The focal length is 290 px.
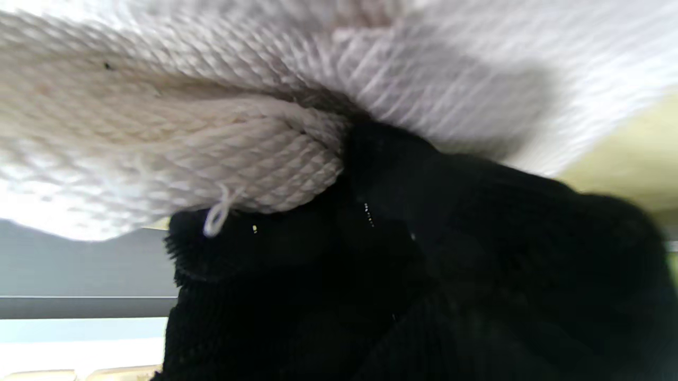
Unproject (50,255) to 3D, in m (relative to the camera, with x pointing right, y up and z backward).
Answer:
(-0.380, -0.088, -0.371)

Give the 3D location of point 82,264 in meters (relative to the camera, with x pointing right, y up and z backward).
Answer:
(-0.346, -0.102, -0.382)

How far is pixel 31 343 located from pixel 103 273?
0.097 meters

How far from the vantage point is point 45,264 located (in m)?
0.365

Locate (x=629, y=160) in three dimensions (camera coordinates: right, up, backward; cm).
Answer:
(11.5, 1.1, -11.4)

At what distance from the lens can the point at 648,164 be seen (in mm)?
117

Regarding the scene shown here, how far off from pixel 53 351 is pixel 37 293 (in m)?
0.074

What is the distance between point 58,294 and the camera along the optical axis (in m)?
0.361

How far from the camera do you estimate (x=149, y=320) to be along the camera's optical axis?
0.400m

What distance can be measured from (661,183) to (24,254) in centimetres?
60.3

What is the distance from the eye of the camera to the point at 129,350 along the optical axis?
374 millimetres

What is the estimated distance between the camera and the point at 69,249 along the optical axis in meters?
0.385

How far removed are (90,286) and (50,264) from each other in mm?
55

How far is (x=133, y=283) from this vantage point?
0.401 meters

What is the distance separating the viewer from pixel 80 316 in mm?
365

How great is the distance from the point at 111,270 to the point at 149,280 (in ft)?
0.160

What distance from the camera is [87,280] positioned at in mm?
378

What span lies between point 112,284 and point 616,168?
0.524 meters
